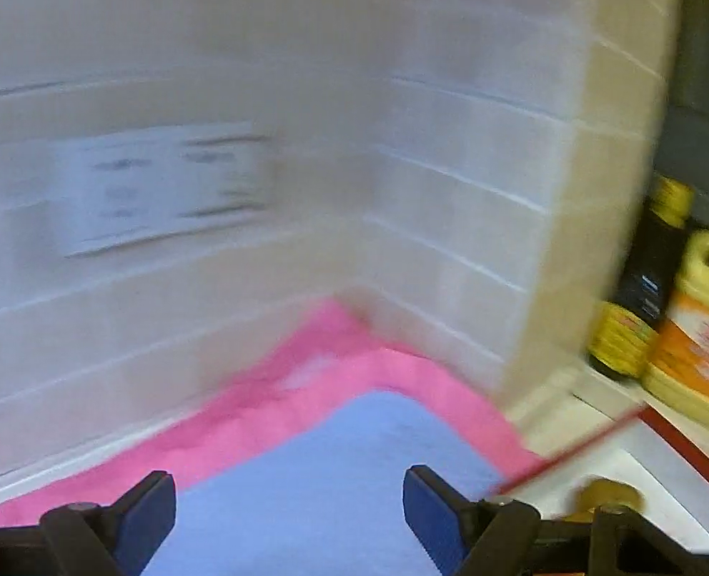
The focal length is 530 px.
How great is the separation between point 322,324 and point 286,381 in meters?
0.073

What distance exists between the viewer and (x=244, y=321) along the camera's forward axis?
50.3 cm

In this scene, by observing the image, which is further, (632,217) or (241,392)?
(632,217)

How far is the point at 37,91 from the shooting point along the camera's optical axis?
0.938 ft

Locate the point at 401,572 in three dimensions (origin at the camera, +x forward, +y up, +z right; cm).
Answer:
(38.3, -22.5, 4.3)

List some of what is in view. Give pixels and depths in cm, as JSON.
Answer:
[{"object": "tray", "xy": [683, 487], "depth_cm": 44.5}, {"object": "dark sauce bottle", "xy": [642, 286], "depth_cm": 61.7}, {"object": "white double socket", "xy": [163, 186], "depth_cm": 38.1}]

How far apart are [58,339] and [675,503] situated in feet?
1.971

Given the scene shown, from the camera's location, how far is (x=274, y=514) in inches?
16.50

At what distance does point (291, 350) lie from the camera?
0.556m

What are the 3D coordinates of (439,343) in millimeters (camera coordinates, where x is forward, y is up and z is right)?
(546, -56, 88)

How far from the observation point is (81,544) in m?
0.072

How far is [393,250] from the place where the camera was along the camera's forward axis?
0.562 metres

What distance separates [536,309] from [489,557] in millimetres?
440

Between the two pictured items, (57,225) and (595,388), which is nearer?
(57,225)

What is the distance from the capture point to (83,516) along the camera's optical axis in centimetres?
8.4

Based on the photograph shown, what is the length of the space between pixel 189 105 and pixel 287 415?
1.003 feet

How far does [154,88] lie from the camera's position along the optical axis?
34.8cm

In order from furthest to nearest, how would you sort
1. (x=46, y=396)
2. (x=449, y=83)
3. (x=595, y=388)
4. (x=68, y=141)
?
(x=595, y=388), (x=449, y=83), (x=46, y=396), (x=68, y=141)
